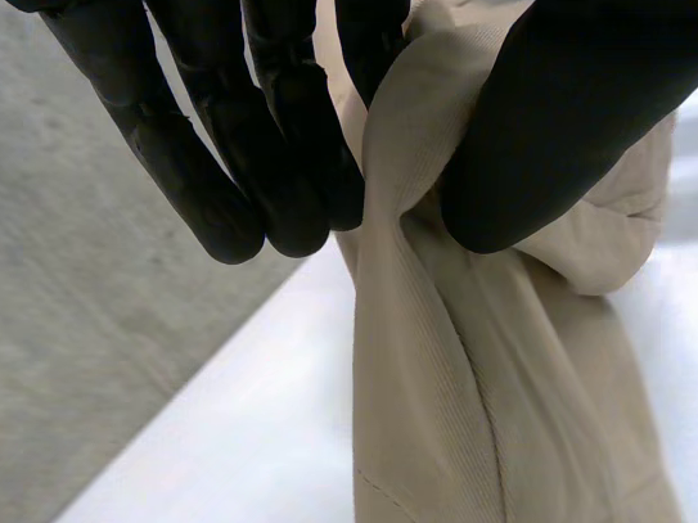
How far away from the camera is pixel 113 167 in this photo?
25.25 inches

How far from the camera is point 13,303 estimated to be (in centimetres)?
56.4

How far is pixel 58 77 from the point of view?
60.8cm

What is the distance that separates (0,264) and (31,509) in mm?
278

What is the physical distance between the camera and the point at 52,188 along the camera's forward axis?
0.596 meters

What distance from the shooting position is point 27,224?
1.894ft

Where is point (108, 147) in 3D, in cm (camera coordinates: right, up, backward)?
(-30.5, 14.5, -64.0)

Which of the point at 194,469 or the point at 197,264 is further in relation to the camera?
the point at 197,264

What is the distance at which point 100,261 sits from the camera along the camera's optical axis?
2.051 feet

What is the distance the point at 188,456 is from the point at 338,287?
272 mm

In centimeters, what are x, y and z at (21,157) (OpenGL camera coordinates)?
(-37.7, 12.0, -57.9)

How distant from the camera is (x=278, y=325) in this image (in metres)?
0.680

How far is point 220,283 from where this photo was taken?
2.384 feet

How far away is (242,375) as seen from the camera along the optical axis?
0.618m

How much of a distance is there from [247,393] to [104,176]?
326mm

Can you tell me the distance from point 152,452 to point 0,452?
0.515ft

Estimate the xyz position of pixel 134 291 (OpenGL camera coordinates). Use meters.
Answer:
(-0.276, -0.038, -0.648)

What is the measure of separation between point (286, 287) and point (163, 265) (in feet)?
0.599

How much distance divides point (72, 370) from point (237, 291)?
0.236m
